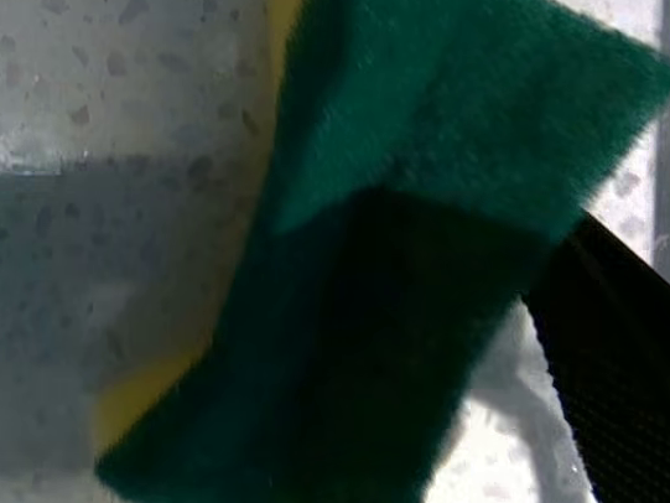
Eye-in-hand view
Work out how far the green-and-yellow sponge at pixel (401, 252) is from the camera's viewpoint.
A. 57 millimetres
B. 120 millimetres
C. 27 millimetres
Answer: B. 120 millimetres
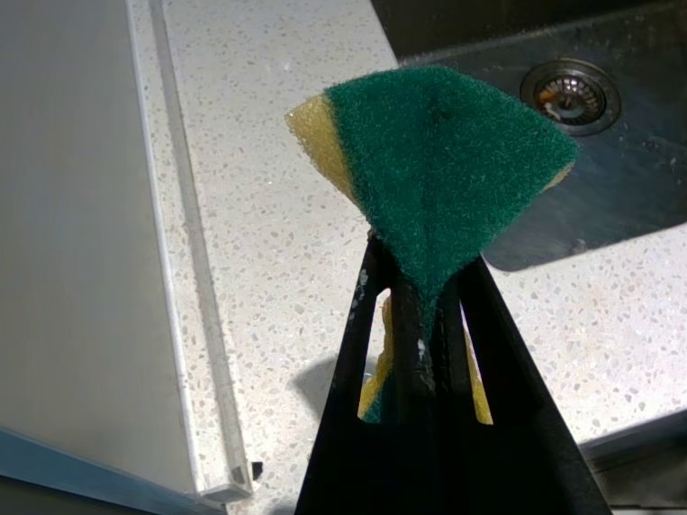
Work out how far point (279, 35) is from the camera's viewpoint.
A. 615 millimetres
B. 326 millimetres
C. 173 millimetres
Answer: B. 326 millimetres
